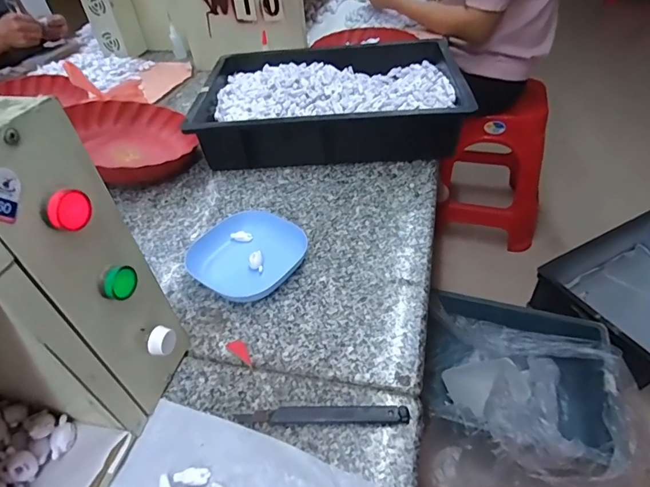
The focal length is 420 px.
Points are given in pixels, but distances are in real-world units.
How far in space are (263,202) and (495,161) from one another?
1.392 m

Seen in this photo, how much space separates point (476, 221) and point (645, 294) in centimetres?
60.2

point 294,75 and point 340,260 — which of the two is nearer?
point 340,260

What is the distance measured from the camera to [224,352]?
45.8cm

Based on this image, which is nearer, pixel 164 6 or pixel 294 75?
pixel 294 75

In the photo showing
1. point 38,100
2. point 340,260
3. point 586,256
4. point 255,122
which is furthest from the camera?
point 586,256

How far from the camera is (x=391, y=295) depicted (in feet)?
1.628

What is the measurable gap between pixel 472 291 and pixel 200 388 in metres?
1.501

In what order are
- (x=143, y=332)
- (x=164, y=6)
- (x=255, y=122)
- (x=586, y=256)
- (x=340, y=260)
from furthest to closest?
1. (x=586, y=256)
2. (x=164, y=6)
3. (x=255, y=122)
4. (x=340, y=260)
5. (x=143, y=332)

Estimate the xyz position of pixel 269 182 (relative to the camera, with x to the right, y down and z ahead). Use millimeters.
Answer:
(-90, -100, 691)

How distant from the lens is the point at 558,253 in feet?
5.554

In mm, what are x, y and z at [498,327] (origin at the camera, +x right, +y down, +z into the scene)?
(490, 237, 1196)

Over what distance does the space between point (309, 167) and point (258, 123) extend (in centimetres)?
11.1

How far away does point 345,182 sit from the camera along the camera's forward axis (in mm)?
673

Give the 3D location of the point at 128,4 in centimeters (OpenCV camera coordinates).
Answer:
(-54.4, -66.2, 116.9)

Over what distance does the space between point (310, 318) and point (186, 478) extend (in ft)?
0.641

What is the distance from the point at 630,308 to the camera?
1409 millimetres

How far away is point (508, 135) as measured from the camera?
1.362 meters

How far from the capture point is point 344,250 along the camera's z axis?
0.557m

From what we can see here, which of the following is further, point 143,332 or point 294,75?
point 294,75

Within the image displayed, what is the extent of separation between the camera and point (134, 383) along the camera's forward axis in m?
0.378

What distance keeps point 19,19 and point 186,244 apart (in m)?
1.107

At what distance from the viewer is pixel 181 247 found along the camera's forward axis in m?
0.593
